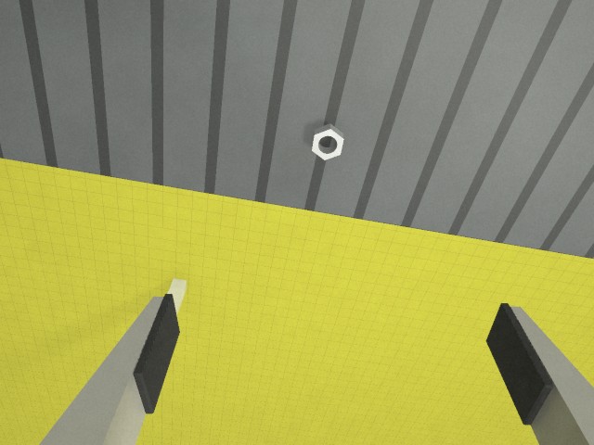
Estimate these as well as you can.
1. Which is nearer to us in this shot, the nut at <330, 150> or pixel <40, 367>?
A: the nut at <330, 150> B: pixel <40, 367>
A
2. Which is the closer of the two, pixel <429, 260> or pixel <342, 102>?
A: pixel <342, 102> B: pixel <429, 260>
A
3. I need the depth offset of pixel <44, 317> relative to pixel <397, 188>, please.
A: 134.2 centimetres B: 77.1 centimetres
A
4. distance camera pixel <426, 393>
A: 524.7 centimetres B: 261.4 centimetres C: 370.4 centimetres D: 184.5 centimetres
D
5. How far is pixel <546, 163> from me, looking through this camera?
A: 60.4 centimetres B: 28.8 centimetres
B
